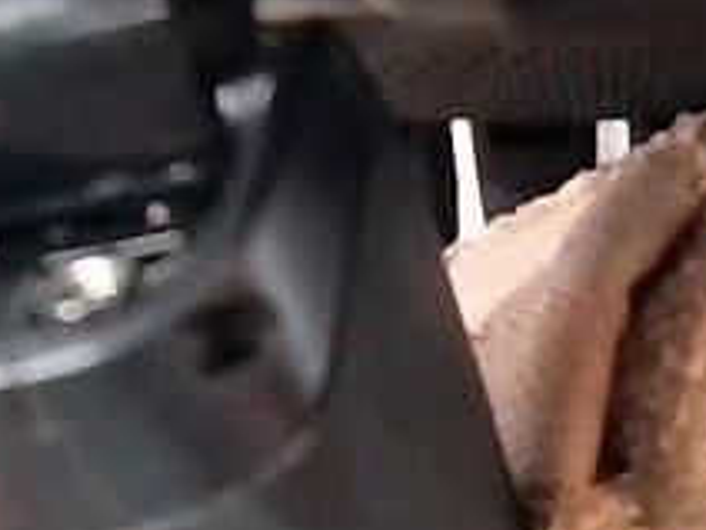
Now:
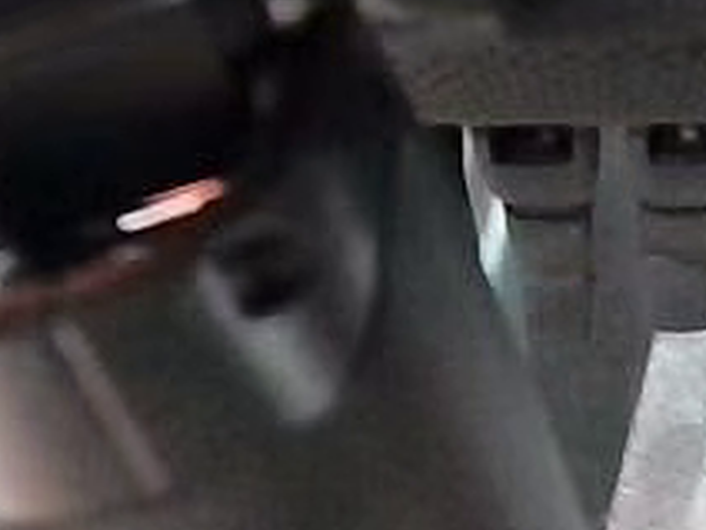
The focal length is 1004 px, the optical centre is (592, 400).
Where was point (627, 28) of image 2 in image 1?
on the gripper
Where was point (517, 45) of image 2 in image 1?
on the gripper
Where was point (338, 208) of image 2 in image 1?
on the gripper
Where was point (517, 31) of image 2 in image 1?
on the gripper
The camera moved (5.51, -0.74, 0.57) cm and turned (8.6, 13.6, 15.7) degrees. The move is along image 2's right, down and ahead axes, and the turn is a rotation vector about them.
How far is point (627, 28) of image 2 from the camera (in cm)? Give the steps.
In image 1: it moves with the camera, so can't triangulate
Depth by eye ≈ 6.3 cm
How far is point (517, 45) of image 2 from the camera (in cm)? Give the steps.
In image 1: it moves with the camera, so can't triangulate
Depth by eye ≈ 6.5 cm
